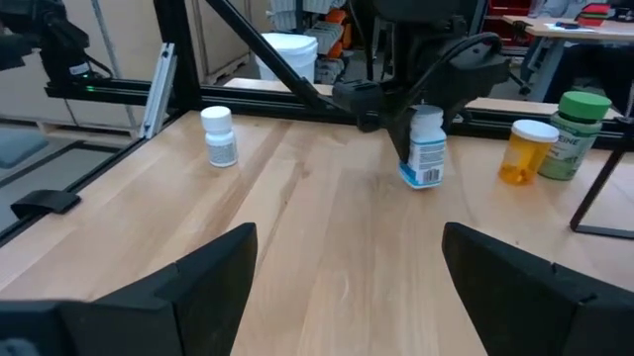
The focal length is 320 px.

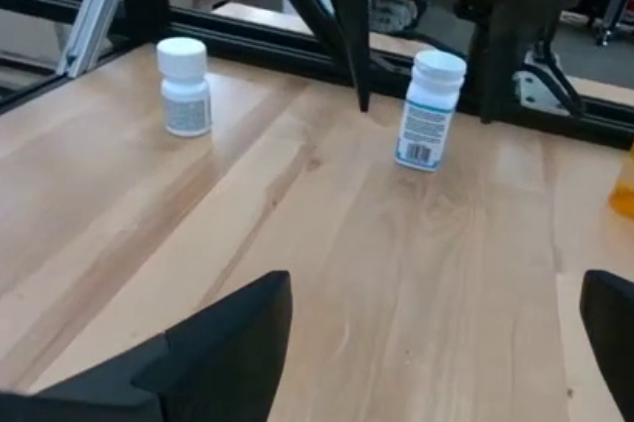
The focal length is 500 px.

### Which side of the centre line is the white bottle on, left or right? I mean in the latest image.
right

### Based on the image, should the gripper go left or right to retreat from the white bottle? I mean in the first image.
right

